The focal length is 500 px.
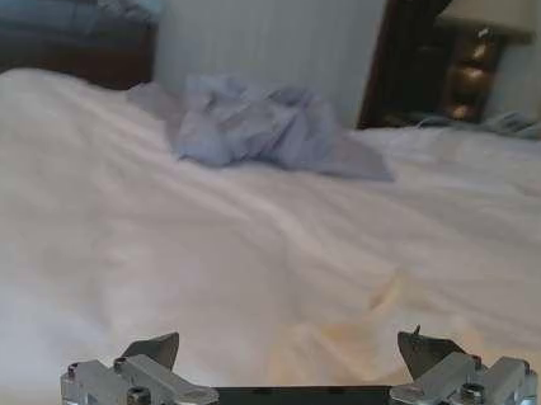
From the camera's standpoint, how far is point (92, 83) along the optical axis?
257.2cm

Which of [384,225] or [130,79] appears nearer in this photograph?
[384,225]

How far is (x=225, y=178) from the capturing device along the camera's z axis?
0.663 meters

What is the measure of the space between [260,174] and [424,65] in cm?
309.6

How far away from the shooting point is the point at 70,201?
1.558ft

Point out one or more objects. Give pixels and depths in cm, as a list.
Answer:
- crumpled grey-blue garment [260, 127]: 77.4 cm
- bed [43, 208]: 44.3 cm

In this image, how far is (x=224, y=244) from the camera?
44.6cm

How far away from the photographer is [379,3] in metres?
3.473

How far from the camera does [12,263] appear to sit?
13.29 inches

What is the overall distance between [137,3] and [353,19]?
5.133 feet

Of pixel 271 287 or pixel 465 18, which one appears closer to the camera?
pixel 271 287

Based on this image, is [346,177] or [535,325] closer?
[535,325]

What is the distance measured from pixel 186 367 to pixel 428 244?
1.191ft

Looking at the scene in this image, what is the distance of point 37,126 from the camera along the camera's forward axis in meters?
0.763

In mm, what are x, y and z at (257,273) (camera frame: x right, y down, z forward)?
(-11, 58, 406)

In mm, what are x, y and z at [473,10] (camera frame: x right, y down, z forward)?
(872, -823, 2201)

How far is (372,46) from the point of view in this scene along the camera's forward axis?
140.33 inches

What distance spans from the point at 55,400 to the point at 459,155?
3.950ft
